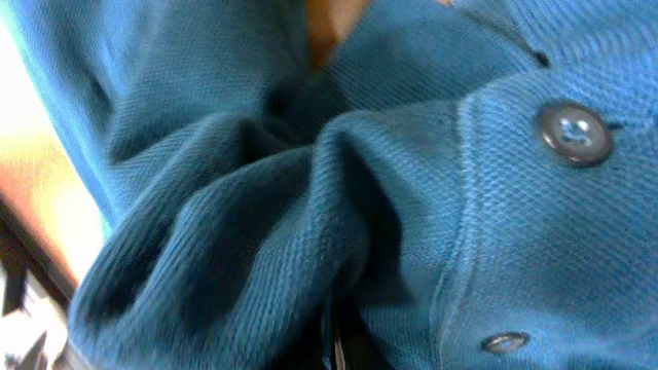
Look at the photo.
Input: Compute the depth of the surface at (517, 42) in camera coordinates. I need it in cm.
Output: 9.1 cm
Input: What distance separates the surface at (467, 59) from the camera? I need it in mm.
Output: 97 mm
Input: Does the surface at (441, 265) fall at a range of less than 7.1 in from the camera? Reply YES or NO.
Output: YES
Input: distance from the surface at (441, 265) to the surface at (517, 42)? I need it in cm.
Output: 6.4 cm
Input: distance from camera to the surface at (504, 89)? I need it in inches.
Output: 3.4 in
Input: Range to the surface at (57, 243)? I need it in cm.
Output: 23.0 cm
